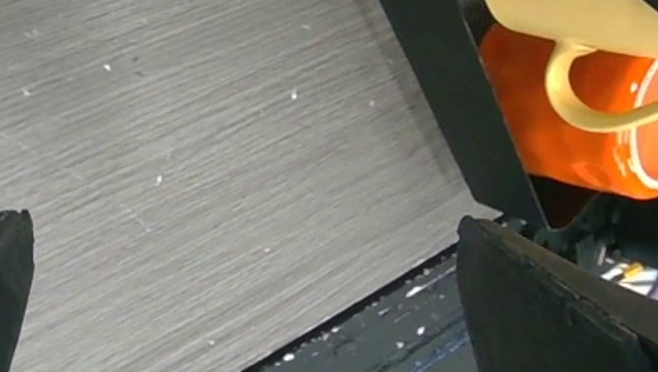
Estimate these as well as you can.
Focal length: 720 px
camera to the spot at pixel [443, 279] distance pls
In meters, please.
0.450 m.
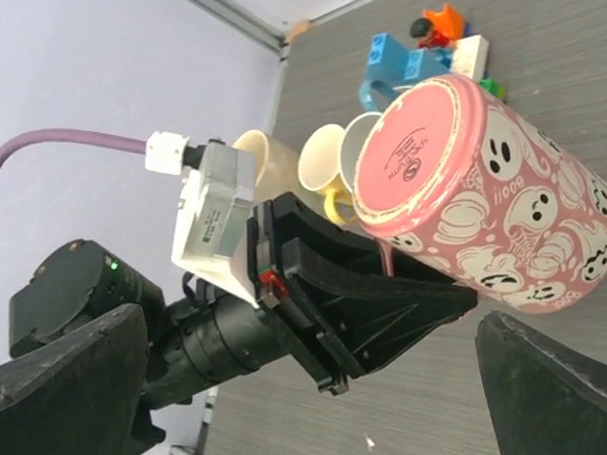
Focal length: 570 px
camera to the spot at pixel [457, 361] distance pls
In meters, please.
0.562 m.
